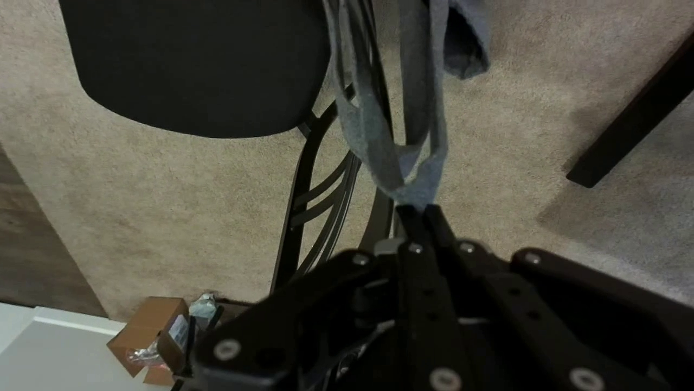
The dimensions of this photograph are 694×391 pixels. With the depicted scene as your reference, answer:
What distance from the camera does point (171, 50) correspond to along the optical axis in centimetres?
62.6

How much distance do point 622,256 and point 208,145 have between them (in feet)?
4.546

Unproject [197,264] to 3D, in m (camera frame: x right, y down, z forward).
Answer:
(-0.661, 0.295, 1.729)

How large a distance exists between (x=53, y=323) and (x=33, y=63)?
1584mm

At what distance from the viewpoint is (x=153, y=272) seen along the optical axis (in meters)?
1.833

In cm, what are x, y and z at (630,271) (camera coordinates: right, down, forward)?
(91.1, 24.4, 128.8)

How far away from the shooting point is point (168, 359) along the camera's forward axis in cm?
178.0

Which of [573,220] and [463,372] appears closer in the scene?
[463,372]

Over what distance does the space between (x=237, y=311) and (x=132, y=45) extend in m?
1.424

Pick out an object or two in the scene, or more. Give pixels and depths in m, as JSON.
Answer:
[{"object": "chair seat", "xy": [200, 60], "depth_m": 0.628}]

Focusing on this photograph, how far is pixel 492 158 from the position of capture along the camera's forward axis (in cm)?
115.0

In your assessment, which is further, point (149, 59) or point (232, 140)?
point (232, 140)

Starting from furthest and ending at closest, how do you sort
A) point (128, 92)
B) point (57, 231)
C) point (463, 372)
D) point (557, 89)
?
point (57, 231)
point (557, 89)
point (128, 92)
point (463, 372)

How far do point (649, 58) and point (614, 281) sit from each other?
1075mm

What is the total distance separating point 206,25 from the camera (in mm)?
592

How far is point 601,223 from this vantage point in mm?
1204

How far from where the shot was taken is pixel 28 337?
2128mm

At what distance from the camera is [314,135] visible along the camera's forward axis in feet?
2.433
